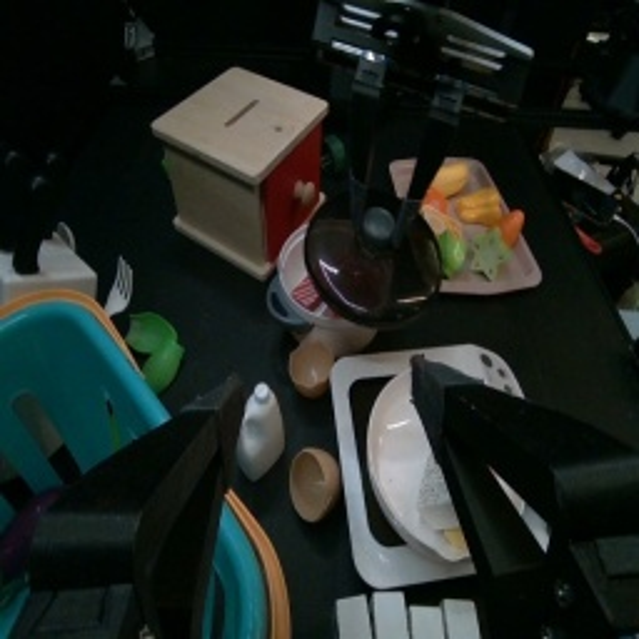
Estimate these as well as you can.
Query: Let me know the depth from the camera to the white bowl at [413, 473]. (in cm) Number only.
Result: 33.0
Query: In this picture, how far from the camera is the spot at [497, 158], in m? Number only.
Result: 0.669
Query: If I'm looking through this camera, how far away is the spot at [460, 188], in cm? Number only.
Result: 60.0
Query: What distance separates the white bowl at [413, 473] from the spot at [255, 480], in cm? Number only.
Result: 14.2
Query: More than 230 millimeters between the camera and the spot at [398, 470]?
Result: yes
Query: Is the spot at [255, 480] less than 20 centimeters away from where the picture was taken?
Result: no
